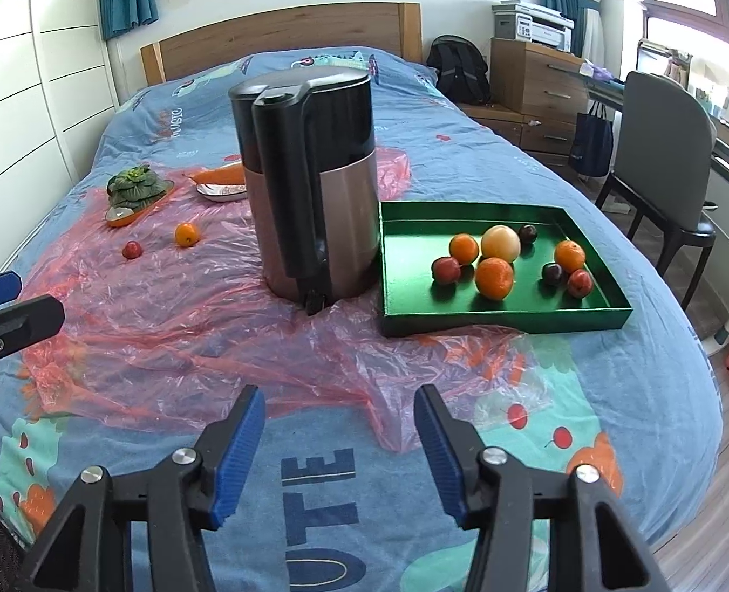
Q: how far away is the spot at pixel [283, 165] from the camera in this shot
Report lengths in millimeters. Number only.
A: 199
Q: how far away is the spot at pixel [475, 413] from the camera in this shot
Report lengths in millimeters. Number only.
A: 254
Q: how far away is the spot at pixel [210, 178] from the camera in this shot
Report lengths in millimeters. Number only.
A: 569
Q: how far away is the spot at pixel [610, 279] from the camera in this shot
Report lengths in millimeters. Number only.
A: 339
Q: how far away is the spot at pixel [361, 525] from the camera in this shot
Report lengths in millimeters. Number only.
A: 202
